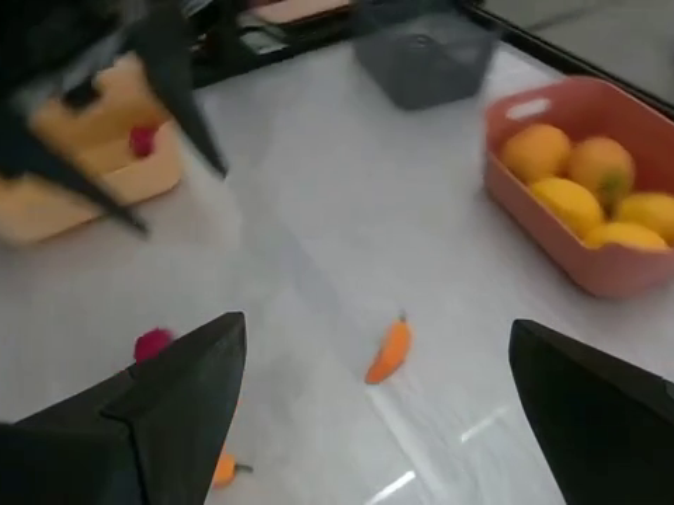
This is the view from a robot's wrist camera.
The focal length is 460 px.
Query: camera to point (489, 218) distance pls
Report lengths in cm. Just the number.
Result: 43.7
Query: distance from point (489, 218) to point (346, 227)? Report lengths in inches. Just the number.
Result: 5.4
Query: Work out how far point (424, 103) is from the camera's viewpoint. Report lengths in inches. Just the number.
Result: 21.7
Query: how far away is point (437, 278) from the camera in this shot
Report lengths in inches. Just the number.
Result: 15.5
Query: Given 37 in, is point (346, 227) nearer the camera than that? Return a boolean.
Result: True
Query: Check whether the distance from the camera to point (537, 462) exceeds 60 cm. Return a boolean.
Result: False
